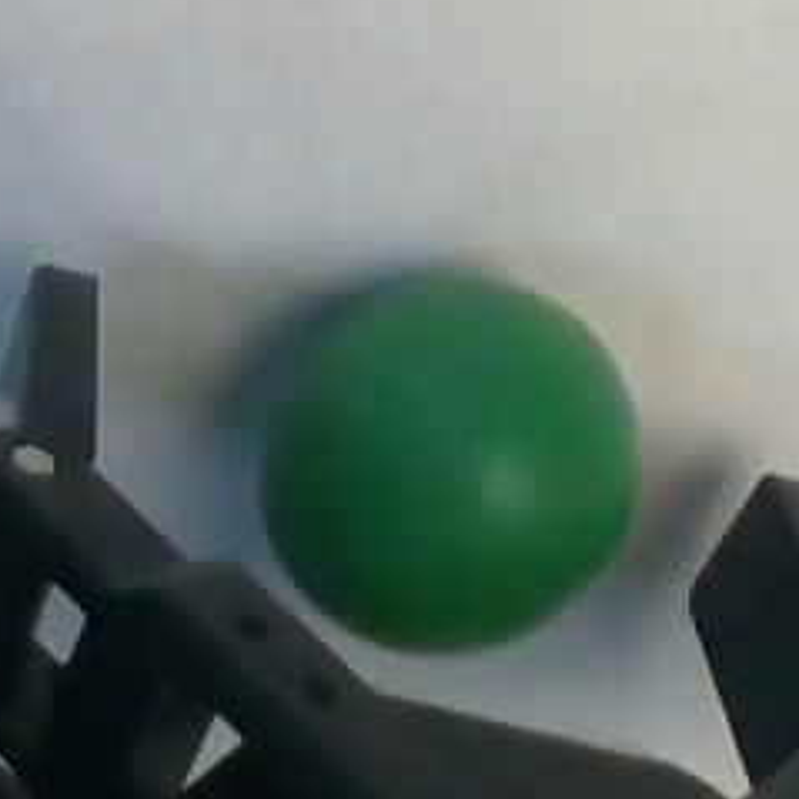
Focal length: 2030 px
<question>Exceeds 8 centimeters in width: the green ball @ (x=452, y=432)? Return JSON.</question>
<answer>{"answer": false}</answer>
<question>Along the viewing direction, how far away is the green ball @ (x=452, y=432) in centimeters? Return JSON.</question>
<answer>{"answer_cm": 21.7}</answer>
